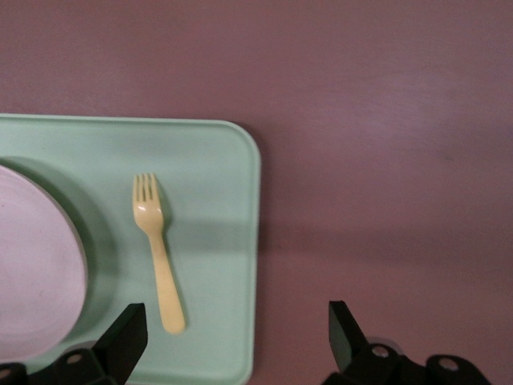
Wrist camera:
(1) How much should the hand move up or down, in its own frame, to line up with the light-green tray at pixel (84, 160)? Use a full sentence.
Solution: According to the wrist camera, the light-green tray sits relative to the claw's center line at 7.6 centimeters up.
(2) Gripper needs to face the fork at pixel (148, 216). What's the shift across and up/down? Use a full sentence.
Solution: Aiming the tool tip at the fork without moving forward requires 8.7 centimeters left and 2.5 centimeters up.
(3) I want to know the distance between the gripper fingertips and the plate at pixel (43, 281). Use a full sentence.
Solution: The plate at pixel (43, 281) sits 24.5 centimeters from the gripper's fingertips.
(4) Does the TCP fall short of the light-green tray after 30 centimeters along its heading?
Solution: no
